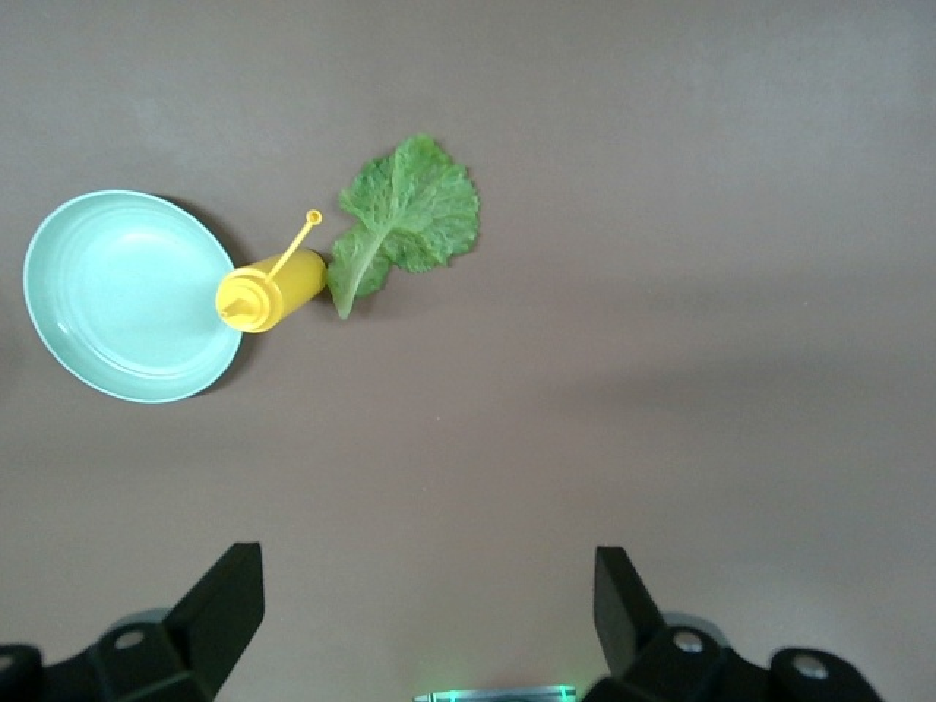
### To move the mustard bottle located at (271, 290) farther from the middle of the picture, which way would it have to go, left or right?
left

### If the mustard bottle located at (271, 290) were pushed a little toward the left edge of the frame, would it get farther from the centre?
yes

